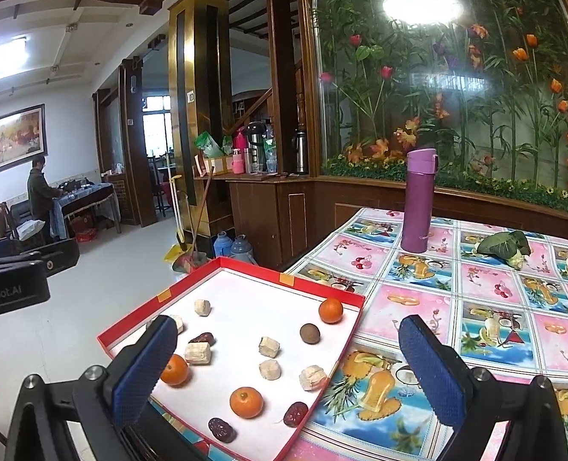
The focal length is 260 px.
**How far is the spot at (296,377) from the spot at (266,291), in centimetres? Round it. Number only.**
17

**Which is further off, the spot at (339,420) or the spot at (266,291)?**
spot at (266,291)

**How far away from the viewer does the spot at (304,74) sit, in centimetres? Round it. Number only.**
145

